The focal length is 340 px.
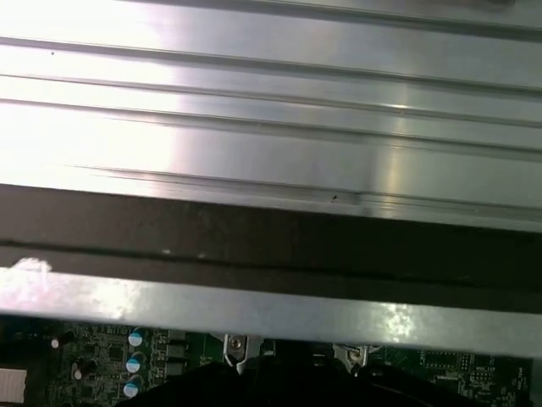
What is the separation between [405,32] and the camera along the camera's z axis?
0.211 metres

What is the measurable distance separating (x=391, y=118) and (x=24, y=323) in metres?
0.255

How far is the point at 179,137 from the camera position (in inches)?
8.62

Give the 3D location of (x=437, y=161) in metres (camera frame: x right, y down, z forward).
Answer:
(0.110, -0.031, 0.219)

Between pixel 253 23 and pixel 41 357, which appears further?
pixel 253 23

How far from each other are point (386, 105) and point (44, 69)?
8.63 inches

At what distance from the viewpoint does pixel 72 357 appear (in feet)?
0.649

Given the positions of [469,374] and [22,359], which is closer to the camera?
[22,359]

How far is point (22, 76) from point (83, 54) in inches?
1.57

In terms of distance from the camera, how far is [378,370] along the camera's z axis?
0.349ft

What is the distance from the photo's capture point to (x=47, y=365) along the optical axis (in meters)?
0.190

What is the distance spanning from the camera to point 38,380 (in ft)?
0.597

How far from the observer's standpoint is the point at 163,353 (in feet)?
0.648

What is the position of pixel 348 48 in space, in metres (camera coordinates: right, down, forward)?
(0.050, -0.101, 0.211)

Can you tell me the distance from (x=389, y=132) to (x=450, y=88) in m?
0.047

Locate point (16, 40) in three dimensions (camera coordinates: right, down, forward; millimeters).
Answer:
(-158, -104, 207)

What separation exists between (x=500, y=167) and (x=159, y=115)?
0.741ft

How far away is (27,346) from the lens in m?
0.188

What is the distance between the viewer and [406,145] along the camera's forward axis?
219 millimetres

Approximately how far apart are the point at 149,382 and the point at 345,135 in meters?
0.195
